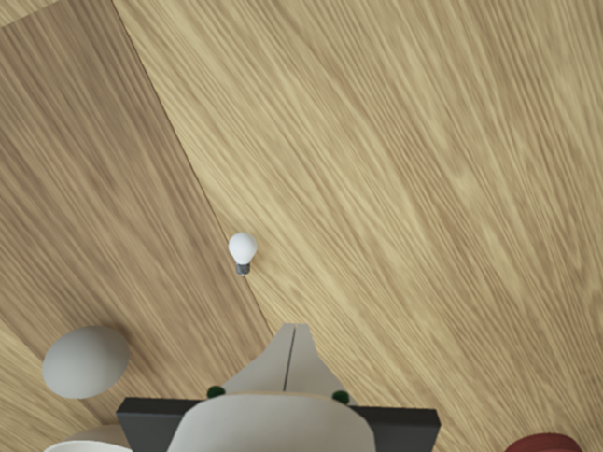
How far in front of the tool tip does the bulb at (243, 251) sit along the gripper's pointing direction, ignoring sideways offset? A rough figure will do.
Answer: 0.11 metres
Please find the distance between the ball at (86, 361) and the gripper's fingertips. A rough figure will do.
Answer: 0.25 metres
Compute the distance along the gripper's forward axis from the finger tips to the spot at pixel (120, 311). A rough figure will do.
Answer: 0.14 metres
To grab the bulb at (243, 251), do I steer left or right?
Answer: left
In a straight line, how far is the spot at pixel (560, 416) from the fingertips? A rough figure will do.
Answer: 0.39 metres
